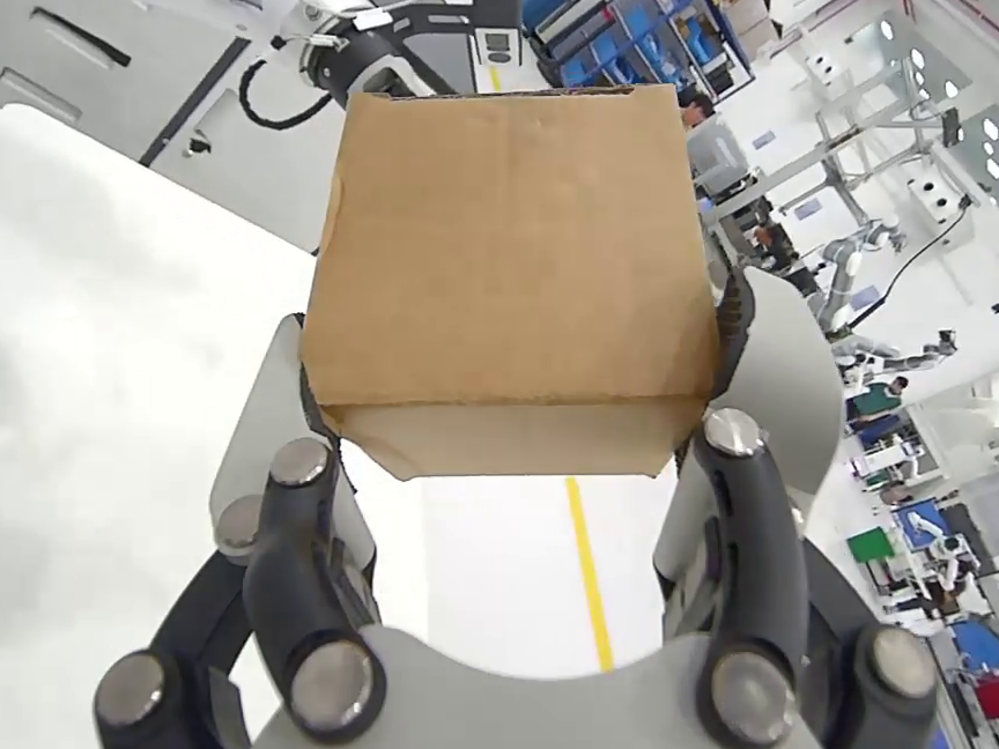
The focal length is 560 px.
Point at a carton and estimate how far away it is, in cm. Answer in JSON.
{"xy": [512, 266], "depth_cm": 10.8}
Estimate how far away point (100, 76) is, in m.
0.874
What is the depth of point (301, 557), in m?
0.073
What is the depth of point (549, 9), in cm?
506.7
